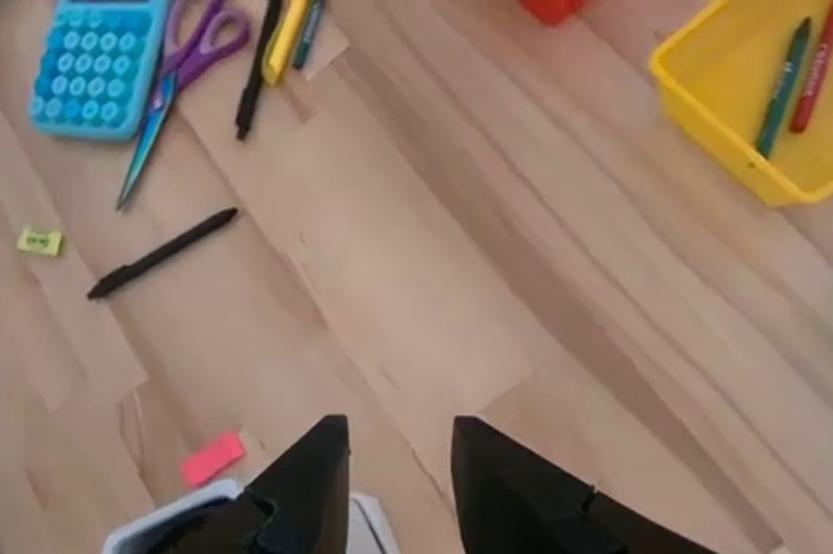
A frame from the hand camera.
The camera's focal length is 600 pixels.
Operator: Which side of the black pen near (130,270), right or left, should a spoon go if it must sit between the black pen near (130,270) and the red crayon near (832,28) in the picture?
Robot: right
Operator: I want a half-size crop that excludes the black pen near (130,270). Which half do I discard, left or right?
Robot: left
